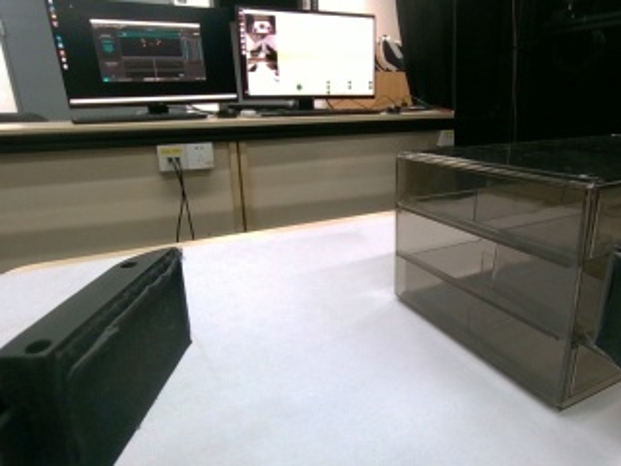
[request] how far is it pixel [270, 243] to the long desk seen at [200, 125]
A) 32 inches
B) 9 inches
C) 17 inches
D) 5 inches
[reply] A
[request] how far is it pixel [32, 45] to pixel [610, 195]
A) 151 inches
B) 51 inches
C) 259 inches
D) 88 inches
[reply] D
[request] how far is it pixel [569, 280] to pixel [229, 350]
A) 8 inches
B) 4 inches
[reply] A
[request] how far is it pixel [352, 45] to pixel [63, 241]
A) 78 inches
B) 41 inches
[reply] B
